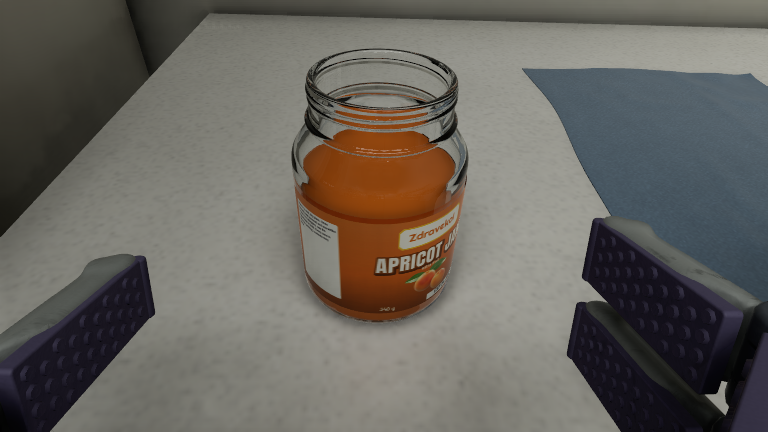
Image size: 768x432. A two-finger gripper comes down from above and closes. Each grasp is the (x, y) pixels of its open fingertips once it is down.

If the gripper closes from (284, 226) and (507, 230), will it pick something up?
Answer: No

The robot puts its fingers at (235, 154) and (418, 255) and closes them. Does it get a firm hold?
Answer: No

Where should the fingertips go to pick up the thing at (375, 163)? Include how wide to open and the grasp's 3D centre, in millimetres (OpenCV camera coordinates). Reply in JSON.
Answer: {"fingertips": [[299, 122], [487, 191]], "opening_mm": 88, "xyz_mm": [0, -25, 180]}

